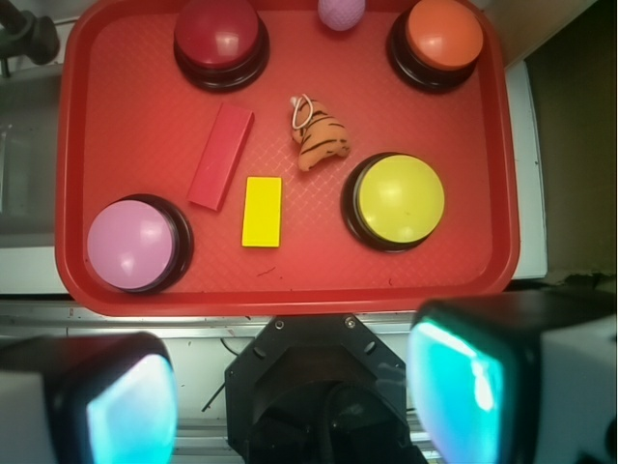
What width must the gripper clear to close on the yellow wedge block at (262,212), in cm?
3.0 centimetres
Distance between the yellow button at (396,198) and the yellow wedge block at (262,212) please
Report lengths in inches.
4.2 inches
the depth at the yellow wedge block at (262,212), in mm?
261 millimetres
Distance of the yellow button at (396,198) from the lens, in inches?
9.7 inches
